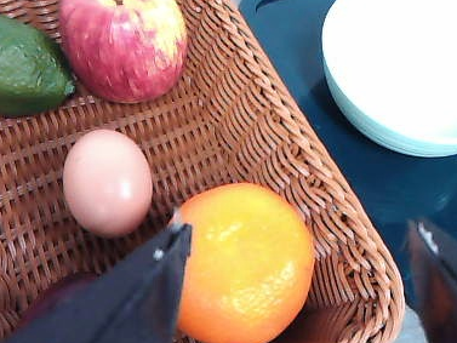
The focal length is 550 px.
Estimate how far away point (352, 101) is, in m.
0.33
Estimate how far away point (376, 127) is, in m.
0.33
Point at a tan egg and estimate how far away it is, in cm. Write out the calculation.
Pixel: (107, 175)
Edge pixels: (107, 130), (107, 236)
Size in pixels = 236 - 130 = 106 px
Physical size ~ 5.7 cm
Distance from the camera = focal length * physical size / size in pixels = 550 * 5.7 / 106 = 29.6 cm
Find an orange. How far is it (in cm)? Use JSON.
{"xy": [249, 266], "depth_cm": 24.8}
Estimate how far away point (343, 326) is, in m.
0.26
